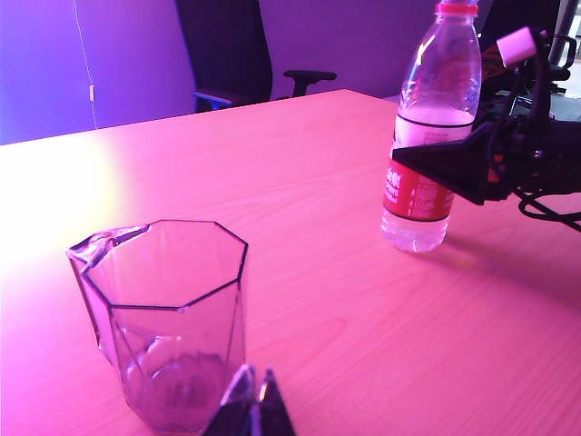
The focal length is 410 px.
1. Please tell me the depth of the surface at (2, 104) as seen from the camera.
155.9 centimeters.
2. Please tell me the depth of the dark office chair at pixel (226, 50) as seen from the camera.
166.4 centimeters.
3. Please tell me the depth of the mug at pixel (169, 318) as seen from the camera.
18.1 centimeters.
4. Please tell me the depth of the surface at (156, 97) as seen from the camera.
190.1 centimeters.
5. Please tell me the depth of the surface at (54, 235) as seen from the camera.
41.5 centimeters.
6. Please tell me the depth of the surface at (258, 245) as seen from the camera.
41.1 centimeters.
